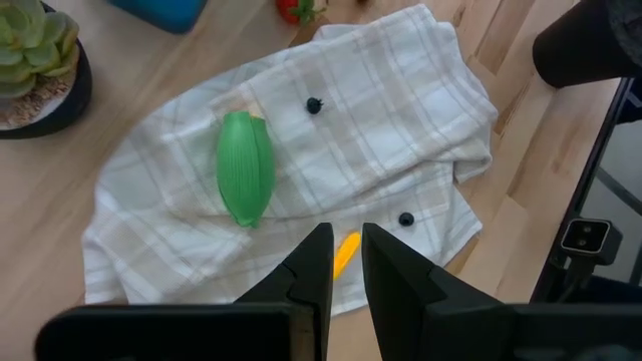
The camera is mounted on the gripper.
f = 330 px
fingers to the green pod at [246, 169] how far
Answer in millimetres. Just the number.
154
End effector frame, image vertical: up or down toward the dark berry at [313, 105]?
up
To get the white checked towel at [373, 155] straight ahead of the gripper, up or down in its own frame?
down
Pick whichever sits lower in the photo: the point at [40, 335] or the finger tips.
the point at [40, 335]
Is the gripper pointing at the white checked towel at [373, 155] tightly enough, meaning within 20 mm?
no
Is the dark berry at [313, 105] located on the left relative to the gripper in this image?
yes
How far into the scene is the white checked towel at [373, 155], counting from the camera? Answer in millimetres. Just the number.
327
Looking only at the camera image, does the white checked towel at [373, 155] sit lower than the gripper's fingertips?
no
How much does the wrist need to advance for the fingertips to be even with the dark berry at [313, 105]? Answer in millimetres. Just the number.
209
